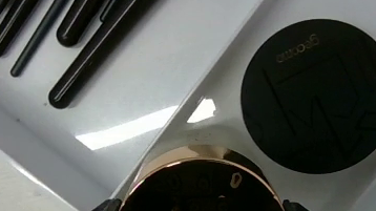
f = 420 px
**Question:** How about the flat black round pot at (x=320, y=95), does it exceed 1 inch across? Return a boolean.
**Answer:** True

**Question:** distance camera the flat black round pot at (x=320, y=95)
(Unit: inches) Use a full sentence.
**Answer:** Relative to the camera, the flat black round pot at (x=320, y=95) sits at a depth of 6.3 inches.

